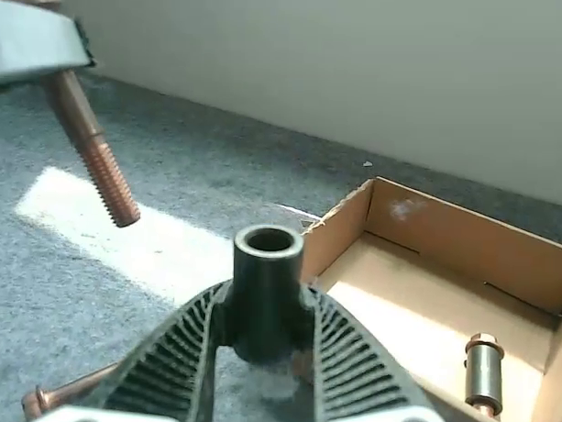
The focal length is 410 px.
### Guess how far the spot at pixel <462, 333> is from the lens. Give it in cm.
Approx. 26.5 cm.

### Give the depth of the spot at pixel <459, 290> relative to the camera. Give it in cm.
Approx. 29.6 cm.

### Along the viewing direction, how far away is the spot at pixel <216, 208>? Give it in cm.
Approx. 37.3 cm.

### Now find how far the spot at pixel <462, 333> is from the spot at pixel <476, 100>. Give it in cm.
Approx. 24.0 cm.

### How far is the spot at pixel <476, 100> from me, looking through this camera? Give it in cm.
Approx. 39.9 cm.

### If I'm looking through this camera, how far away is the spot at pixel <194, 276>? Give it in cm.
Approx. 30.0 cm.

